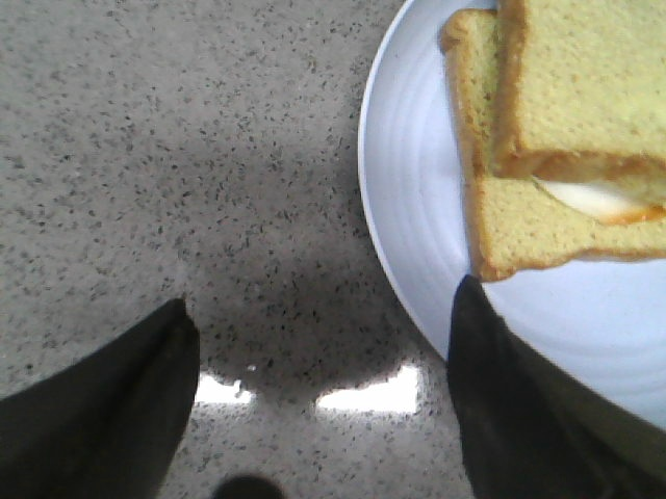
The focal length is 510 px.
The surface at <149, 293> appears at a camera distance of 0.219 m.
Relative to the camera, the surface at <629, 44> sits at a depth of 0.192 m.
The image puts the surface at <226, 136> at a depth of 0.232 m.
